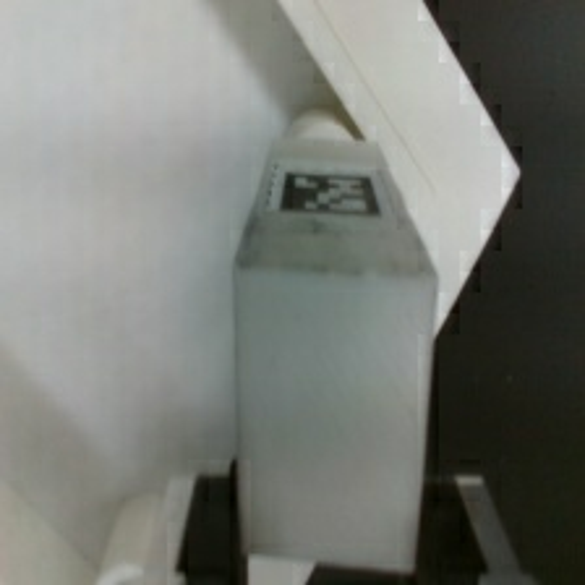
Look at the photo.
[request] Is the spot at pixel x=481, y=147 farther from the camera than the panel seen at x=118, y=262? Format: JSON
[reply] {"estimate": false}
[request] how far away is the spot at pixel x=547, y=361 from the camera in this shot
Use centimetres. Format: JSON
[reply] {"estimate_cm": 18}
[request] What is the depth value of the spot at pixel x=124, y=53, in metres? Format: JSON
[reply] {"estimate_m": 0.15}
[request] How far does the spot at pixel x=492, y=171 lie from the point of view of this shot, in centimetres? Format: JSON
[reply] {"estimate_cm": 13}
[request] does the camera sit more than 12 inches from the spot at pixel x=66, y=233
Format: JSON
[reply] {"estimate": false}
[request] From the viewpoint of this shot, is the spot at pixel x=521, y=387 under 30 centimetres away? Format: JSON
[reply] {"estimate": true}
